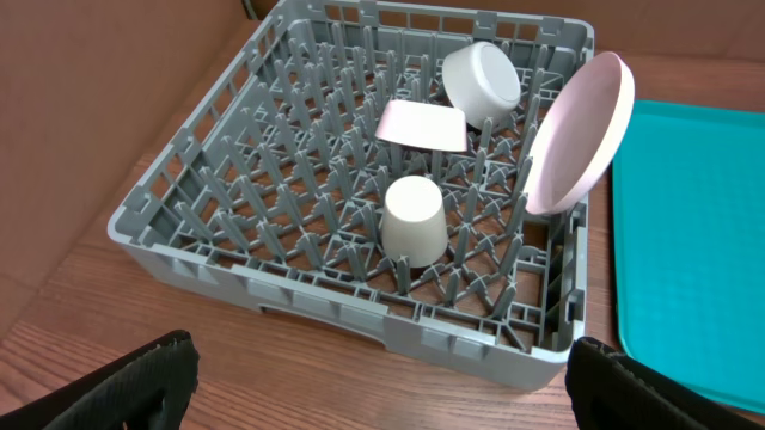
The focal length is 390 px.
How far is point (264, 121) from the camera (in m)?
0.60
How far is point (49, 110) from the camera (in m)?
0.47
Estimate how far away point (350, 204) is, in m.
0.51
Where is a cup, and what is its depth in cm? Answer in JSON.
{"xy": [412, 231], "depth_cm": 38.7}
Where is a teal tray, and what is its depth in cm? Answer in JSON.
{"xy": [689, 161], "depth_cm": 52.5}
